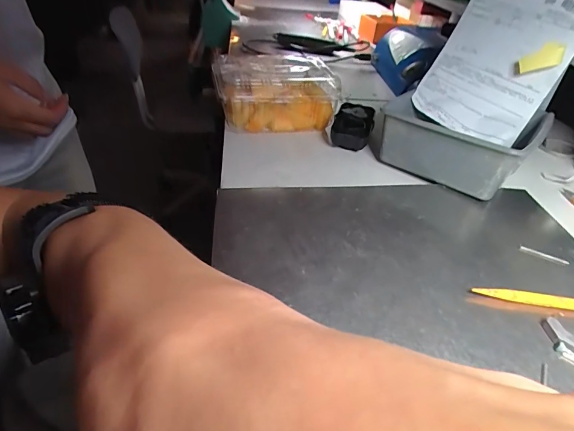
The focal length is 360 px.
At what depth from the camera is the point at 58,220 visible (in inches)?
6.25

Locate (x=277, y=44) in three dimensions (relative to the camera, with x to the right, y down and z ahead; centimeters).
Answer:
(-2.5, -42.1, 88.1)

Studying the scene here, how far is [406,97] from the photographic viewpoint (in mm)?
481

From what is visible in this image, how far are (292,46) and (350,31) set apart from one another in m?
0.340

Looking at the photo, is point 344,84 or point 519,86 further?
point 344,84

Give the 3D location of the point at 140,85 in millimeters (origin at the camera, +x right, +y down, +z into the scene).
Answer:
(-562, -499, 1371)

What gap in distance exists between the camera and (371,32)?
1.089 m

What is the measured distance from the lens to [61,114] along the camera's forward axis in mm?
402

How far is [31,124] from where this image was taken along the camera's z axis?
0.384 meters

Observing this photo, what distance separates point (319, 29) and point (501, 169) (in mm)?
917

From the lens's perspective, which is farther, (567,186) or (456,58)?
(456,58)

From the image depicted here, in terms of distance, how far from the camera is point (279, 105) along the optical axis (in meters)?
0.483

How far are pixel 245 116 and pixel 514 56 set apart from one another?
1.203ft

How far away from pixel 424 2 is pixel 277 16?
682 millimetres

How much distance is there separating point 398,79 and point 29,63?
1.941 feet

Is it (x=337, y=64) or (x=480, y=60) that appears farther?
(x=337, y=64)

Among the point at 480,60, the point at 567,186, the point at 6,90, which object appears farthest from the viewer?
the point at 480,60

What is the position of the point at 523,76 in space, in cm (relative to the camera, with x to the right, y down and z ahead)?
(31.0, -18.2, 46.7)

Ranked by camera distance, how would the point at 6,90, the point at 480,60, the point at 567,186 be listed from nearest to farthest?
the point at 6,90, the point at 567,186, the point at 480,60

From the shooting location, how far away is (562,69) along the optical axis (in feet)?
1.470

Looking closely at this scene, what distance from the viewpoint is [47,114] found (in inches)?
15.45

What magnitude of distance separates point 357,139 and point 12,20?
0.453 m

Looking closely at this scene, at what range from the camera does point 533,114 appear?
0.473 meters
